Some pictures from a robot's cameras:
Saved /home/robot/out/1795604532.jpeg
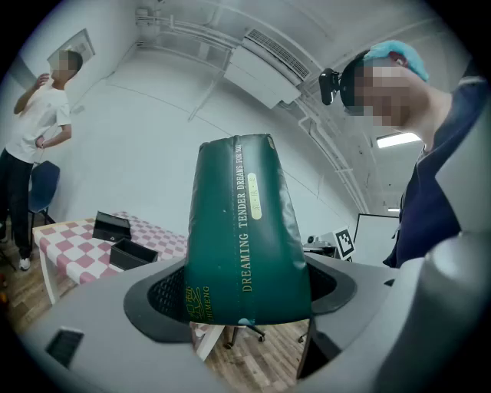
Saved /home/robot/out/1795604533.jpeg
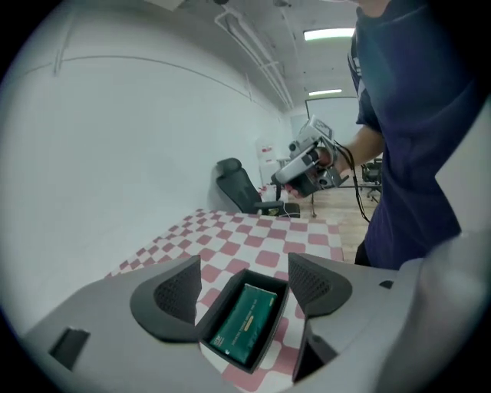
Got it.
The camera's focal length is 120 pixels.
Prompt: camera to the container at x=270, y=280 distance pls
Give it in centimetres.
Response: ~24 cm

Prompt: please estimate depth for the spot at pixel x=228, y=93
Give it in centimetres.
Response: ~129 cm

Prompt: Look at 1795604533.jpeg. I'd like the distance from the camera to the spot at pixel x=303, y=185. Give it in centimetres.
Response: ~25 cm

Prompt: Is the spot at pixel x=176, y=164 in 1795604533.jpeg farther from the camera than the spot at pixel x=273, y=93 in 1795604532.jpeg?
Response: no

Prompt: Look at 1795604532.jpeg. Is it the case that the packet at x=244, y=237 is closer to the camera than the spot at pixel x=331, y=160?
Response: yes

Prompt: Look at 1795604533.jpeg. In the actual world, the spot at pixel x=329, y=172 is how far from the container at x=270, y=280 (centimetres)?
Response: ~28 cm

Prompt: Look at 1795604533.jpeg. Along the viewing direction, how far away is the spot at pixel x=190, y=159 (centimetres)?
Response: ~91 cm

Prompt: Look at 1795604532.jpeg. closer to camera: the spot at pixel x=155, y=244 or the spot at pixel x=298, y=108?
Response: the spot at pixel x=155, y=244

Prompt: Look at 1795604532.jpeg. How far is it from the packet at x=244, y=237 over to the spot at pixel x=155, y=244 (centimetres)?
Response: ~96 cm

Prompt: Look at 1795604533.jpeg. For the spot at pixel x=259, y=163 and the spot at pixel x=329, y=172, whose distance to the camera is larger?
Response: the spot at pixel x=259, y=163

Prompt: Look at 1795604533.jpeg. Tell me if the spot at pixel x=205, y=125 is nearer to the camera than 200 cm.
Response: yes

